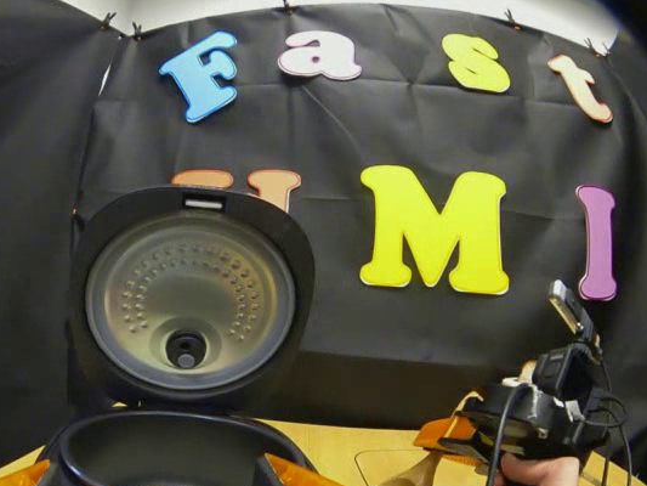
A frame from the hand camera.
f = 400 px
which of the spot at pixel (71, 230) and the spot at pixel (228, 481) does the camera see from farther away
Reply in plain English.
It would be the spot at pixel (71, 230).
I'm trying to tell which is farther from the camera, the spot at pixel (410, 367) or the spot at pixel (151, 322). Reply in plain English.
The spot at pixel (410, 367) is the more distant one.
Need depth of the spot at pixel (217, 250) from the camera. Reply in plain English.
Somewhere near 307mm.
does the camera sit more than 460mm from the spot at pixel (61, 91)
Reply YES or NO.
YES.
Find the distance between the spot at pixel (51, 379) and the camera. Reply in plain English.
It's about 749mm away.
